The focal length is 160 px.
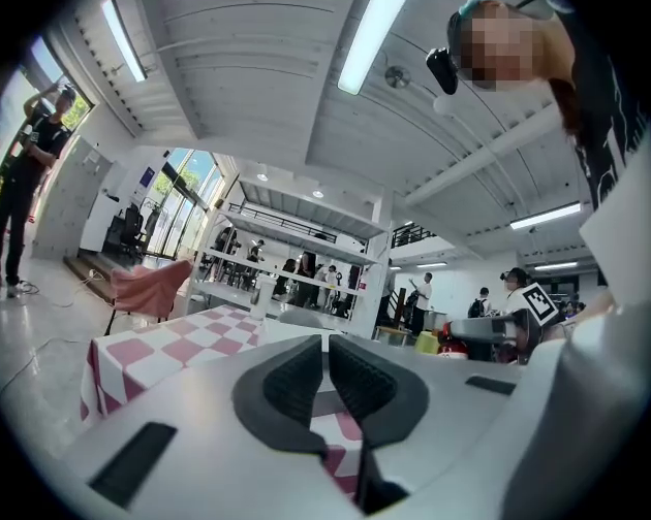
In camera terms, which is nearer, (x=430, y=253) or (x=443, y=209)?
(x=443, y=209)

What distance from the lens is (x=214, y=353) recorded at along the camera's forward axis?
27.1cm

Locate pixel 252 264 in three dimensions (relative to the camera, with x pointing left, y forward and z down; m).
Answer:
(0.705, 1.427, 0.045)

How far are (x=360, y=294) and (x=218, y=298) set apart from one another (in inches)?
71.58

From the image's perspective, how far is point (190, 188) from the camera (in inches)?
165.04

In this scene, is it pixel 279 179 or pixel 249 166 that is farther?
pixel 279 179

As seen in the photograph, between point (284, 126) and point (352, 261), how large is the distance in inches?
85.85

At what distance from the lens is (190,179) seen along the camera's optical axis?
4.006 meters

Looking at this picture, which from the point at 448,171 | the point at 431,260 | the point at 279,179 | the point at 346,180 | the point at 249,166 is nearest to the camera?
the point at 448,171

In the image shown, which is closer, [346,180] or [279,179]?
[346,180]

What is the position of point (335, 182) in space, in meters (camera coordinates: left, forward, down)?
(-0.162, 2.385, -1.275)

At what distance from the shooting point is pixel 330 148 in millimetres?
2023

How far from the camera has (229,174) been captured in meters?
6.019

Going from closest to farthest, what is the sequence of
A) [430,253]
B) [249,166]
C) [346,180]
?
[346,180] < [430,253] < [249,166]

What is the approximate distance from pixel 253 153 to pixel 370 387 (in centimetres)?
299.4

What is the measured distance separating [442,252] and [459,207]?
223.9 cm

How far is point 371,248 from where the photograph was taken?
7.747 ft

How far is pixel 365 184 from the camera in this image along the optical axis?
2.454m

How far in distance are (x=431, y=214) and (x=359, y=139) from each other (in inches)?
85.09

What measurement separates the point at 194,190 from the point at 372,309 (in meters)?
6.858

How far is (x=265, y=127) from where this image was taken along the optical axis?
5.861ft

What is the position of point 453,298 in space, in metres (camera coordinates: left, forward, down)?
(-4.012, 4.046, 1.219)

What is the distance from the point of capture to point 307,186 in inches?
295.76
